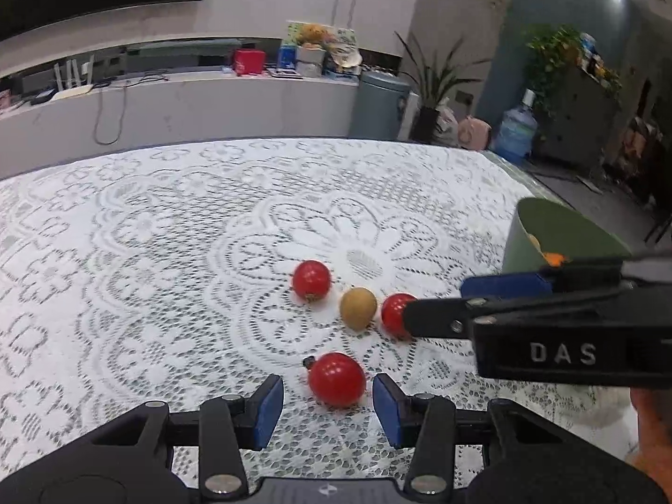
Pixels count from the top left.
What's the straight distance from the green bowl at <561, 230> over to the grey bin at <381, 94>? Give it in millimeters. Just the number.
1386
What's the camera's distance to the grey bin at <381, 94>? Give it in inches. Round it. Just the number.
55
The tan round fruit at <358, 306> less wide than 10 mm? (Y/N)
N
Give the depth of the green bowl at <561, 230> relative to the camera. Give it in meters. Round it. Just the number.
0.31
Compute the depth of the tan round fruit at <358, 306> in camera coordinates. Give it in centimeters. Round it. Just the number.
23
